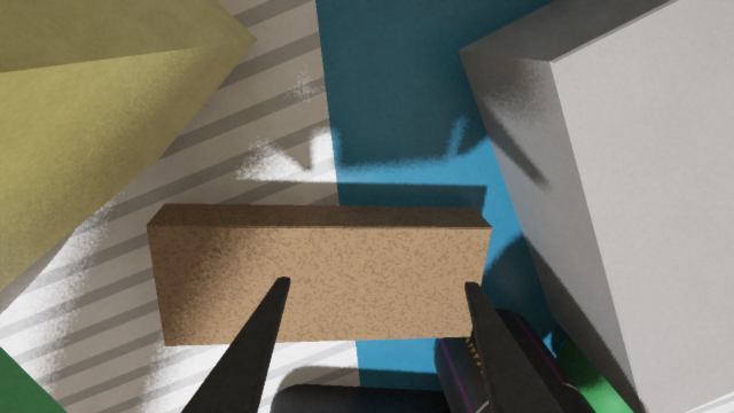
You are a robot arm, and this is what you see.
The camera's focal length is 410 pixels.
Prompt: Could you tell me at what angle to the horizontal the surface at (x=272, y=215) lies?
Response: 90 degrees

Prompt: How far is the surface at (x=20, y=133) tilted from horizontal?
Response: 90 degrees

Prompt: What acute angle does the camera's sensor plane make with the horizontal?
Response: 24 degrees

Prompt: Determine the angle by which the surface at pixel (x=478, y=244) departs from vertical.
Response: 90 degrees

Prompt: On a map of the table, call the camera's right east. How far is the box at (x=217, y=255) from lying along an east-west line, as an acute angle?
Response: 4 degrees

